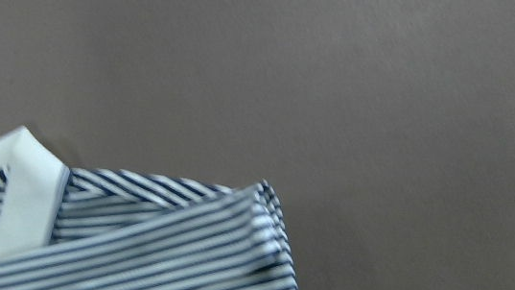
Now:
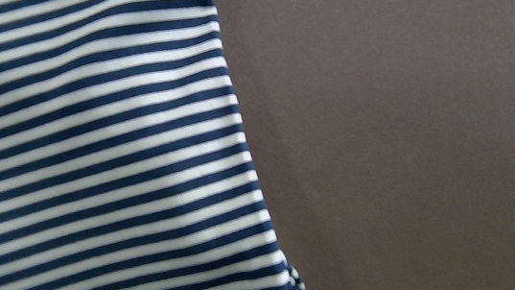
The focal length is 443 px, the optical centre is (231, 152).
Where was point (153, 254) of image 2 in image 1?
out of view
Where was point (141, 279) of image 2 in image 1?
out of view
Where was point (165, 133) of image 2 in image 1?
out of view
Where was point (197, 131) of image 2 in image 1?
out of view
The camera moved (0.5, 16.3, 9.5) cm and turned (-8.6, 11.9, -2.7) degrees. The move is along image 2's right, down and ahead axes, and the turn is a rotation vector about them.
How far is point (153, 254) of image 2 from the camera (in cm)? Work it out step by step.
Same point in image 1: out of view, so can't triangulate
Depth ≈ 13.3 cm
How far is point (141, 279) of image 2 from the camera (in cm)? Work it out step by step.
Same point in image 1: out of view, so can't triangulate
Depth ≈ 13.4 cm
